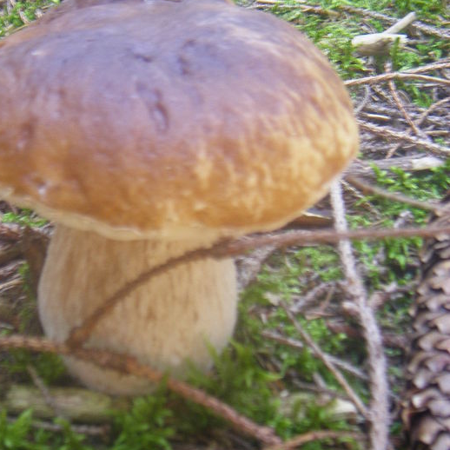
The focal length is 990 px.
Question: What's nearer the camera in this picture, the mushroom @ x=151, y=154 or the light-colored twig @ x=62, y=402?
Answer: mushroom

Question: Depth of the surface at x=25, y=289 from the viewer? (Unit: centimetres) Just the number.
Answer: 36.3

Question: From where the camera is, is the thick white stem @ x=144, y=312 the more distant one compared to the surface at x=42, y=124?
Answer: Yes

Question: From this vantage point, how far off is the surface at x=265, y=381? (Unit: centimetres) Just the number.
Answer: 32.4

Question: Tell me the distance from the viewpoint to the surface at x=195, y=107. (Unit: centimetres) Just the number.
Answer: 27.1

